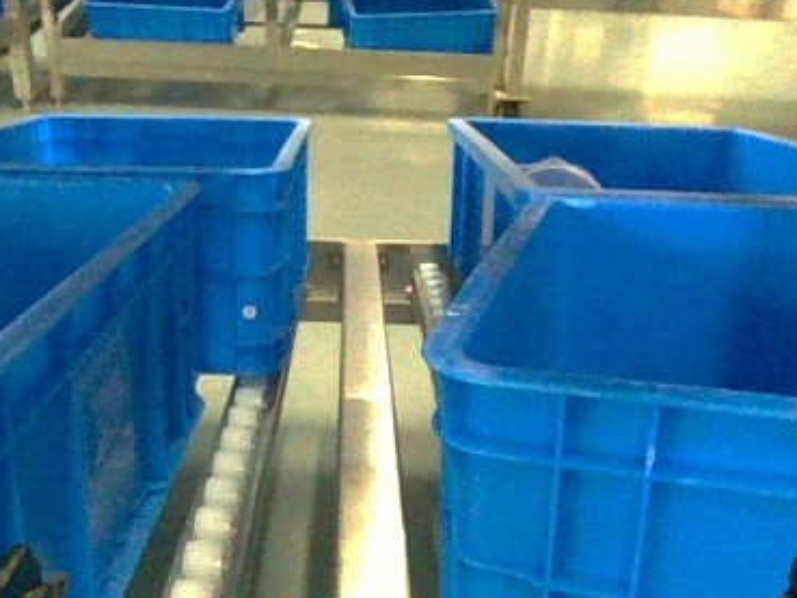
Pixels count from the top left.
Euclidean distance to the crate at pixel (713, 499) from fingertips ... 19.9 cm
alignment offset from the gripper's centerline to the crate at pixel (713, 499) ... 10.6 cm to the right, then 9.6 cm down
